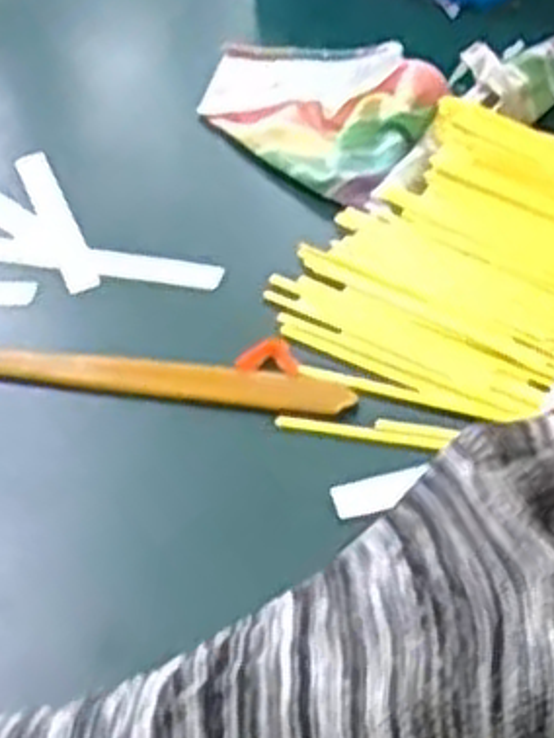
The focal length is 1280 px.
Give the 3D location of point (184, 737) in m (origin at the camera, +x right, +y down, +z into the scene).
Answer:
(-0.014, 0.058, 0.206)

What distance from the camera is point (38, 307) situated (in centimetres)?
55.6

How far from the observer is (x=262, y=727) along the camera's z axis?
0.199 m

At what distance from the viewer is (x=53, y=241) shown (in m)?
0.576

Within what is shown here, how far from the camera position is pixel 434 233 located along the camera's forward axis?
1.830ft

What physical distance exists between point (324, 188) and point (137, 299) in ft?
0.332

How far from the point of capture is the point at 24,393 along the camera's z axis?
507 mm

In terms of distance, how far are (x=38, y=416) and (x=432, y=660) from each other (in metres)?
0.330

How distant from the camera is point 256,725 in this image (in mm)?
199

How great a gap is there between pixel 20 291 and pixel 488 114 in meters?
0.228

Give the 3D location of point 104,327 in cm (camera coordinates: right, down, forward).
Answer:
(-7.2, -1.8, 55.1)

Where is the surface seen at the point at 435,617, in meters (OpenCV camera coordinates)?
(0.025, 0.038, 0.197)

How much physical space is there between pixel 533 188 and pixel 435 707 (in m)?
0.416

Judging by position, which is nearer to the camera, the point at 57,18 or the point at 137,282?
the point at 137,282

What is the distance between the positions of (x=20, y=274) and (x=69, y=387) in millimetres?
81

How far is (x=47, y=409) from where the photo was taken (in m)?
0.502

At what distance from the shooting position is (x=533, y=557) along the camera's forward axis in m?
0.200

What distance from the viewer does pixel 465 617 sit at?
19.5 cm

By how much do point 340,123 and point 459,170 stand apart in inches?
2.64
